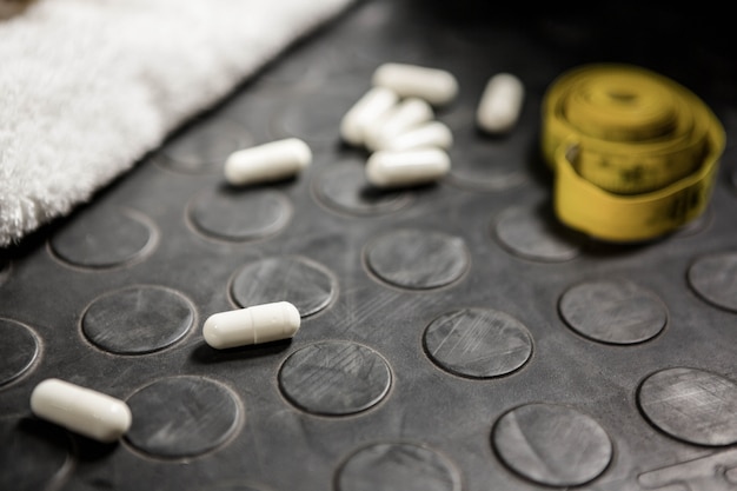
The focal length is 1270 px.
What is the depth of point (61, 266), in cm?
28.2
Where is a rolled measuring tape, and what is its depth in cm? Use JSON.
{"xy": [628, 151], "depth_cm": 29.9}
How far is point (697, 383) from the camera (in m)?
0.255
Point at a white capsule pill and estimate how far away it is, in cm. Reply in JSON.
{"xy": [81, 410], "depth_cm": 24.1}
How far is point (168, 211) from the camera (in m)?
0.300
